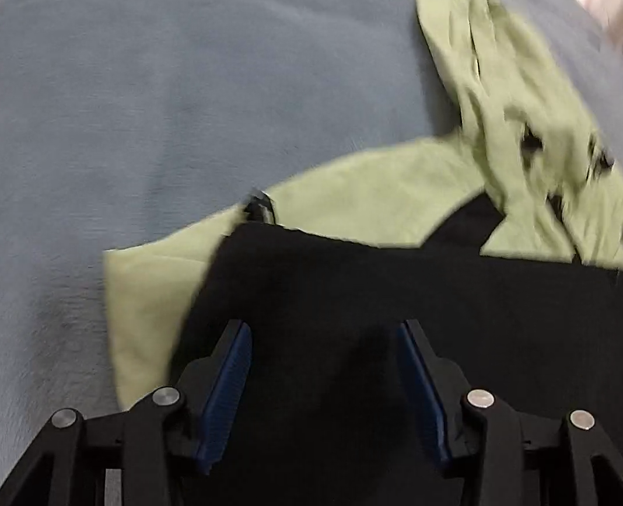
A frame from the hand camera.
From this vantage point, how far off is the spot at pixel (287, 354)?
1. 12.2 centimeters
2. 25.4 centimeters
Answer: 1
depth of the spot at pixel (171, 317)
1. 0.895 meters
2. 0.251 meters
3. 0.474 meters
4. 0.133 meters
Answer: 4
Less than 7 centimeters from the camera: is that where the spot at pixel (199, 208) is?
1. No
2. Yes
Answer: 1
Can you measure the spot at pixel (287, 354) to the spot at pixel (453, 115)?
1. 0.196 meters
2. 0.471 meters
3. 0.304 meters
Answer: 1
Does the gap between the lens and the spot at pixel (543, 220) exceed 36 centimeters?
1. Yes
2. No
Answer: 2
